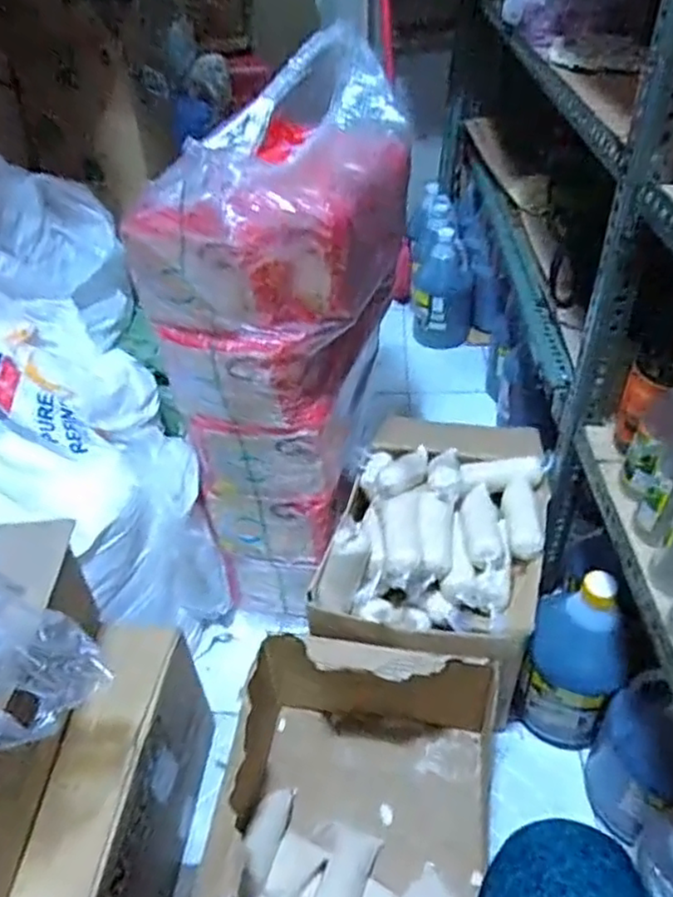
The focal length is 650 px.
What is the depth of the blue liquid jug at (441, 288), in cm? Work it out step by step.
Endpoints: (444, 226), (440, 349)
Physical size: about 31.0 cm
Size in the image = sqrt((444 - 440)^2 + (349 - 226)^2) = 123 px
Distance from the camera = focal length * physical size / size in the image = 650 * 31.0 / 123 = 163.8 cm
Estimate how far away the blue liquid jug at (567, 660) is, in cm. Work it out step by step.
Endpoints: (599, 570), (556, 746)
Physical size: about 23.8 cm
Size in the image = sqrt((599 - 556)^2 + (746 - 570)^2) = 181 px
Distance from the camera = focal length * physical size / size in the image = 650 * 23.8 / 181 = 85.5 cm
